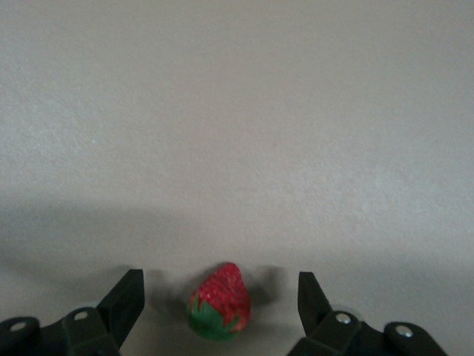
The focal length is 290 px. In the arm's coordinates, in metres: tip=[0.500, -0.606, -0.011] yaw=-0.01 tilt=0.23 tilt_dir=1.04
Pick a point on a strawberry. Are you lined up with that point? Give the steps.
Strawberry: at (219, 304)
Going straight down, the gripper lands at: (221, 289)
Error right in the image ~ -0.002 m
Error up in the image ~ -0.001 m
Image right, in the arm's axes = (cos(yaw), sin(yaw)) = (cos(-0.01), sin(-0.01)) = (1.000, -0.010)
Image up, in the arm's axes = (-sin(yaw), cos(yaw)) = (0.010, 1.000)
Move = error right * image right + error up * image up = -0.002 * (1.000, -0.010) + (-0.001) * (0.010, 1.000) = (-0.002, -0.001) m
New position = tip + move = (0.500, -0.606) + (-0.002, -0.001) = (0.498, -0.607) m
Length of the move = sqrt((-0.002)**2 + (-0.001)**2) = 0.002 m
Lined up (within 0.02 m)? 0.002 < 0.02, so yes
